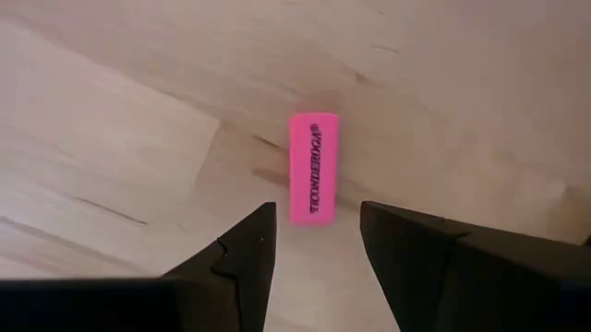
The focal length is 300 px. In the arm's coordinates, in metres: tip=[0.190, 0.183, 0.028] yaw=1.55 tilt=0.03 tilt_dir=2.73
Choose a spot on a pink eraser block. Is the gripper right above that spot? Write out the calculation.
Pink eraser block: at (312, 125)
Going straight down, the gripper lands at: (317, 186)
Offset right in the picture ≈ -0.003 m
Offset up in the picture ≈ 0.027 m
Picture right, in the arm's axes = (cos(yaw), sin(yaw)) = (cos(1.55), sin(1.55)) = (0.021, 1.000)
Picture up, in the arm's axes = (-sin(yaw), cos(yaw)) = (-1.000, 0.021)
Move = offset right * picture right + offset up * picture up = -0.003 * (0.021, 1.000) + 0.027 * (-1.000, 0.021) = (-0.027, -0.002) m
New position = tip + move = (0.190, 0.183) + (-0.027, -0.002) = (0.163, 0.181) m
Distance to move = sqrt((-0.027)^2 + (-0.002)^2) = 0.027 m
Lined up (within 0.02 m)? 0.027 >= 0.02, so no
